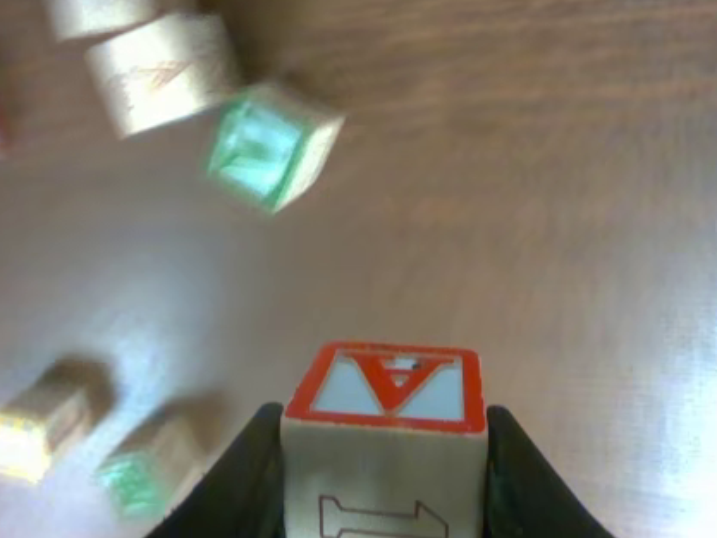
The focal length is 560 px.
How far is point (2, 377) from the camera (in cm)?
30.1
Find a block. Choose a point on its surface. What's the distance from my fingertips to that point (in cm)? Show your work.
Where the fingertips would meet: pixel (379, 435), depth ≈ 9.5 cm
Block: pixel (382, 418), depth ≈ 7.9 cm
Ahead = object depth - fingertip depth = 7.9 - 9.5 = -1.6 cm
Right of the fingertips ≈ 0.1 cm
Down from the fingertips ≈ -0.8 cm
Distance = sqrt(ahead^2 + right^2 + down^2) = sqrt((-1.6)^2 + 0.1^2 + (-0.8)^2) = 1.8 cm
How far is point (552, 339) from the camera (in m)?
0.210
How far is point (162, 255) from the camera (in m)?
0.245
